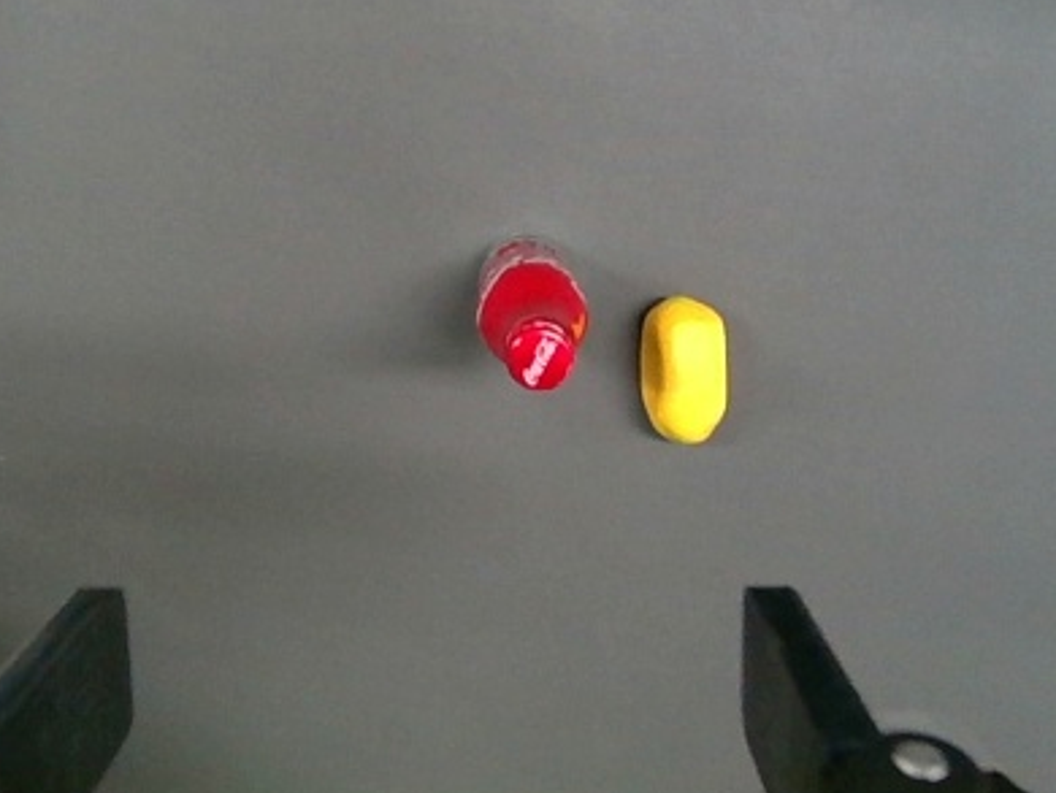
How wide is the red cap located at [540, 355] from the gripper's point of view (inches)? 1.1in
